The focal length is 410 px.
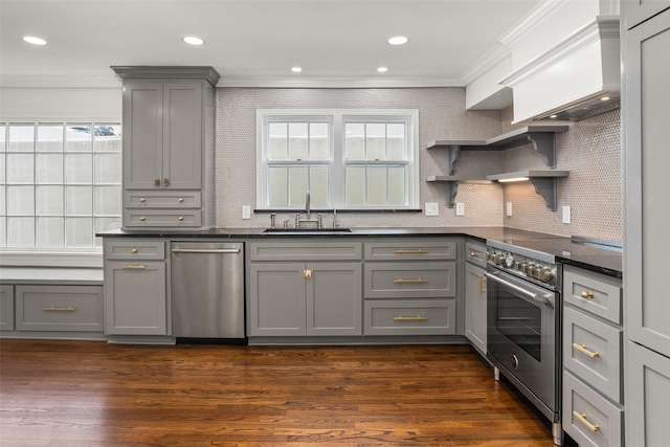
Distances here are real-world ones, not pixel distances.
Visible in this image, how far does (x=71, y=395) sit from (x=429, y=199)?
10.6ft

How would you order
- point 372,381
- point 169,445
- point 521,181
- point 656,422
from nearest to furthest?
point 656,422, point 169,445, point 372,381, point 521,181

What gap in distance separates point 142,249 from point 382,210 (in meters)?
2.19

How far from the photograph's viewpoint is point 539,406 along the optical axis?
2.15 meters

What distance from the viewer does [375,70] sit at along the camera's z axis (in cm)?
373

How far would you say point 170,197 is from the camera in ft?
12.1

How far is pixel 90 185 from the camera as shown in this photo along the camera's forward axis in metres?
4.12

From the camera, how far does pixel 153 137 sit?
3.63 meters

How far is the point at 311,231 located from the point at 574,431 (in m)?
2.31

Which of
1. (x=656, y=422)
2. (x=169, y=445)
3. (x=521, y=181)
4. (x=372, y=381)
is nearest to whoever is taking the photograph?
(x=656, y=422)

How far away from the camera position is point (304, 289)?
11.0 feet

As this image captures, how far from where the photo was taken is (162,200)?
368 centimetres

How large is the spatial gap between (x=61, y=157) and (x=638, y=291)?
4750 mm

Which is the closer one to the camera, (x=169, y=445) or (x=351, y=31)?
(x=169, y=445)

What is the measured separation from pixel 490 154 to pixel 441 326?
5.85 ft

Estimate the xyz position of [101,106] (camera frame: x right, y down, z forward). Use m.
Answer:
(-2.32, -1.16, 4.07)

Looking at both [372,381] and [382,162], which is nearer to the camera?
[372,381]

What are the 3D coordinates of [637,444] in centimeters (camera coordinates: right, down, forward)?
(107, 79, 146)

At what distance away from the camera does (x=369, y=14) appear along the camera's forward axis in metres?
2.65

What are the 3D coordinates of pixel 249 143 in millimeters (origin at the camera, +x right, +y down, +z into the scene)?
(-832, -776, 3998)

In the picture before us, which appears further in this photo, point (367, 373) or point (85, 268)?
point (85, 268)

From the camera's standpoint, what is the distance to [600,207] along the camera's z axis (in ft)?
8.61

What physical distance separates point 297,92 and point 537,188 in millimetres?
2325
